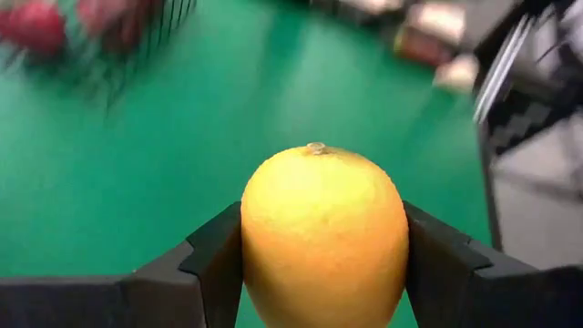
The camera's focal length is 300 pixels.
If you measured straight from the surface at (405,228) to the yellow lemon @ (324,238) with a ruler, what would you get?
approximately 2.8 centimetres
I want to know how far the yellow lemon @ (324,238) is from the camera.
approximately 7.6 centimetres
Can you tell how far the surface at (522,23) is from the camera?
approximately 46.8 centimetres
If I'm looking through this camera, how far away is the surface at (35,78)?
approximately 34.7 centimetres
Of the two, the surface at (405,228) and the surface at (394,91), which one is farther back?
the surface at (394,91)
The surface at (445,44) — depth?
approximately 53.4 centimetres
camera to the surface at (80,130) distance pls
approximately 33.0 centimetres
